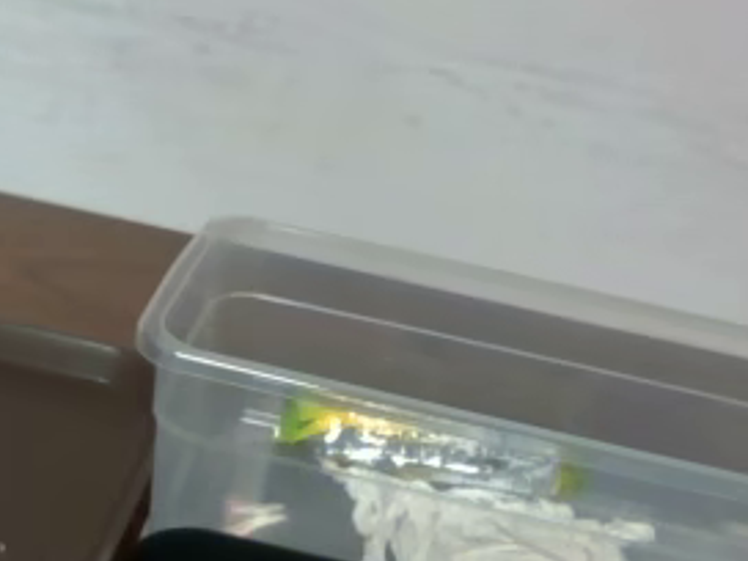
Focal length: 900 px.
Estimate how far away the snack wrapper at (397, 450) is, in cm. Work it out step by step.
Actual span ≈ 10.3 cm
Edge pixels: (278, 424), (582, 490)
Apparent span = √((582 − 278)² + (490 − 424)²) = 311 px
Depth = focal length × actual span ÷ apparent span = 900 × 10.3 ÷ 311 = 29.8 cm
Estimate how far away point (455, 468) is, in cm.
29.6
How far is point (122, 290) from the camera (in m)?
0.534
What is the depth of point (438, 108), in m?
0.554
